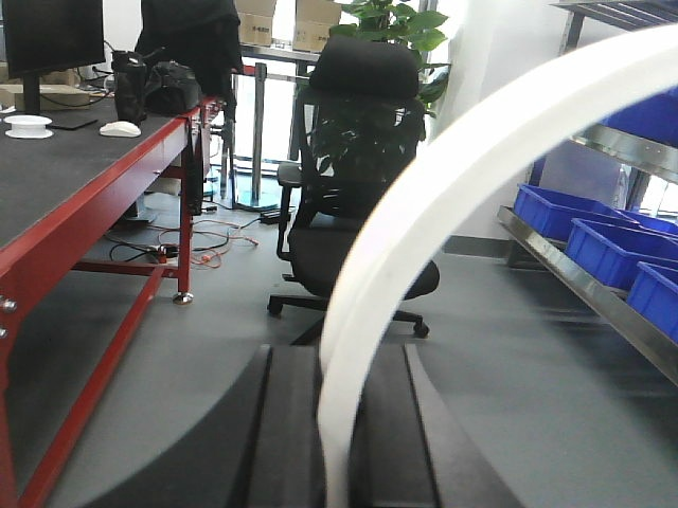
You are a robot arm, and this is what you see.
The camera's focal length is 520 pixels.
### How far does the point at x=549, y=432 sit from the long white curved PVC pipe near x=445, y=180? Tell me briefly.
Straight line: 1.84 m.

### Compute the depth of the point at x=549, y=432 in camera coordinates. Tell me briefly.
Estimated at 1.66 m.

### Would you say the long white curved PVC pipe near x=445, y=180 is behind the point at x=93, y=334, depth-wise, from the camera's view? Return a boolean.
false

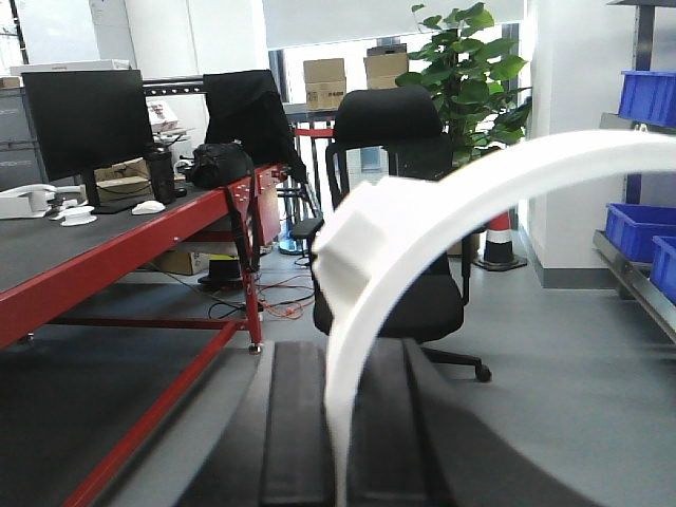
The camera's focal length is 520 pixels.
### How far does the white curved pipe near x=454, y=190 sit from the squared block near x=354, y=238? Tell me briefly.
Straight line: 0.02 m.

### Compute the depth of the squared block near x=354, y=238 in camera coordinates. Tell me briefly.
Estimated at 0.09 m.

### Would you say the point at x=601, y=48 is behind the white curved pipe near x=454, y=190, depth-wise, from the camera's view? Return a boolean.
true

